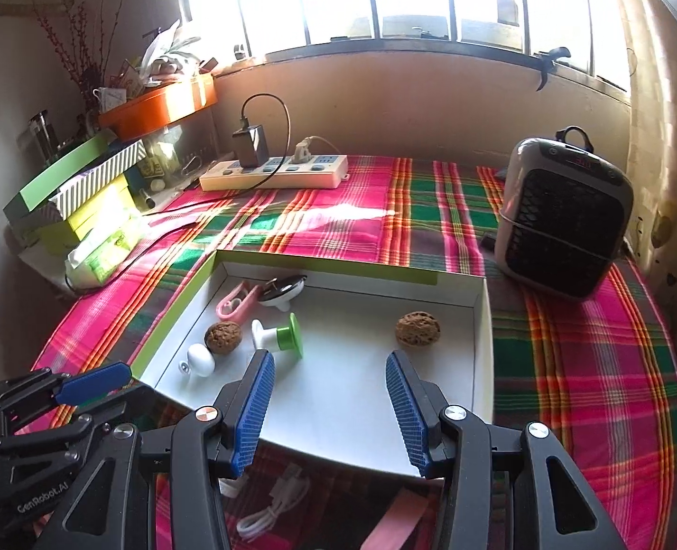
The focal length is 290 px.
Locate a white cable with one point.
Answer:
(275,502)

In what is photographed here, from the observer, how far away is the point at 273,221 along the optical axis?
13.87 inches

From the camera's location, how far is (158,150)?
0.47 metres

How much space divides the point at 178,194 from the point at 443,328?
510mm

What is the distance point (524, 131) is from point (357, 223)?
0.39 m

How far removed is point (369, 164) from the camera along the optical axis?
462mm

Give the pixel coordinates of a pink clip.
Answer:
(234, 301)

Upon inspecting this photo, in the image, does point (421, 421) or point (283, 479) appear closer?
point (421, 421)

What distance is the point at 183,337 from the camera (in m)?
0.22

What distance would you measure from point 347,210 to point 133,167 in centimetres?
52.2

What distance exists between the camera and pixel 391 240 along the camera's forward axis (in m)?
0.30

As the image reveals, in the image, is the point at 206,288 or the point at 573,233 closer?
the point at 573,233

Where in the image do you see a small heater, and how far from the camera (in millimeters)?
[565, 229], 177 millimeters

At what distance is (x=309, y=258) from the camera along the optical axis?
23.8cm

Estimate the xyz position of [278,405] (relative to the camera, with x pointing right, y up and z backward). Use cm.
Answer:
(-4.0, -8.8, -18.1)

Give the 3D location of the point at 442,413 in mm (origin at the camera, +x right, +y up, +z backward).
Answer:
(32, -41, -76)

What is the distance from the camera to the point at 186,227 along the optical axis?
14.73 inches

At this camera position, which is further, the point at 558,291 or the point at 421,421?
the point at 558,291

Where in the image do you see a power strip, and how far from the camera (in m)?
(275, 173), 0.415 m

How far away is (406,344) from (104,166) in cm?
50.7

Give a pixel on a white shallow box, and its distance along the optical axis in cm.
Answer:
[363, 431], 16.4 cm

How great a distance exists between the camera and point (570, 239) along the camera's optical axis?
0.18 m
